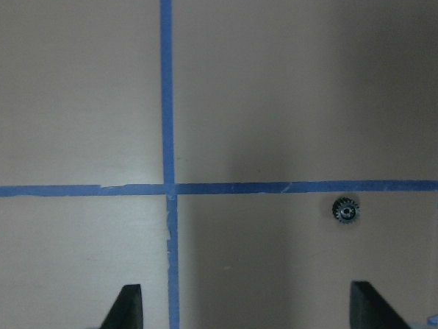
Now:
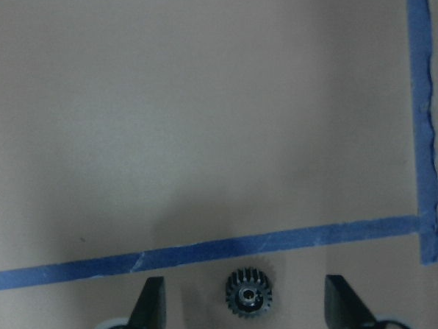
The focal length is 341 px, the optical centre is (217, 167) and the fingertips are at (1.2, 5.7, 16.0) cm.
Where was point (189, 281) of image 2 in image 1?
[313, 201]
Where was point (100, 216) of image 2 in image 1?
[270, 158]
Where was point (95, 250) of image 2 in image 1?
[264, 177]
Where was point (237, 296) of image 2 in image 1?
[340, 212]
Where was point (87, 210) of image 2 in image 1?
[263, 153]
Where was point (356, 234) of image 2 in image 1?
[406, 187]
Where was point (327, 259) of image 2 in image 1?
[389, 199]
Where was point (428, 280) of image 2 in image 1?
out of view
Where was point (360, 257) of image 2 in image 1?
[407, 201]
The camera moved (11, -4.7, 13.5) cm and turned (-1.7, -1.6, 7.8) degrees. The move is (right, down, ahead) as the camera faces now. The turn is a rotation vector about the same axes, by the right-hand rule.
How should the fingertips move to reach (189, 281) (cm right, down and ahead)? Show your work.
In image 1: (313, 201)
Lens distortion: small
With the camera's turn undone = (313, 201) rotated by (1.7, 1.6, -7.8) degrees = (326, 177)
Shift in x = 326 - 189 = 137 px
Pixels from centre = 326 - 217 = 109 px
Depth = (focal length · move right - pixels from centre · move ahead) / shift = (341 · 11 - 109 · 13.5) / 137 = (3751 - 1471.5) / 137 = 2279.5 / 137 = 16.6 cm
Right of the camera = (x - centre x) · depth / focal length = (189 - 217) · 16.6 / 341 = -1.4 cm
Down from the camera = (y - centre y) · depth / focal length = (281 - 167) · 16.6 / 341 = 5.5 cm
From the fingertips = (right, down, depth) - fingertips = (-1.4, 5.5, 16.6) - (1.2, 5.7, 16.0) = (-2.6, -0.2, 0.6) cm
Would closing now pinch that exact spot? maybe
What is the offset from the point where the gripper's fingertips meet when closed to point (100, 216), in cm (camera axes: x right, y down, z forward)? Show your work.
In image 1: (270, 158)
Lens distortion: small
With the camera's turn undone = (270, 158) rotated by (1.7, 1.6, -7.8) degrees = (277, 140)
Shift in x = 277 - 100 = 177 px
Pixels from centre = 277 - 217 = 60 px
Depth = (focal length · move right - pixels from centre · move ahead) / shift = (341 · 11 - 60 · 13.5) / 177 = (3751 - 810) / 177 = 2941 / 177 = 16.6 cm
Right of the camera = (x - centre x) · depth / focal length = (100 - 217) · 16.6 / 341 = -5.7 cm
Down from the camera = (y - centre y) · depth / focal length = (216 - 167) · 16.6 / 341 = 2.4 cm
From the fingertips = (right, down, depth) - fingertips = (-5.7, 2.4, 16.6) - (1.2, 5.7, 16.0) = (-6.9, -3.3, 0.6) cm
Would closing now pinch that exact spot? no
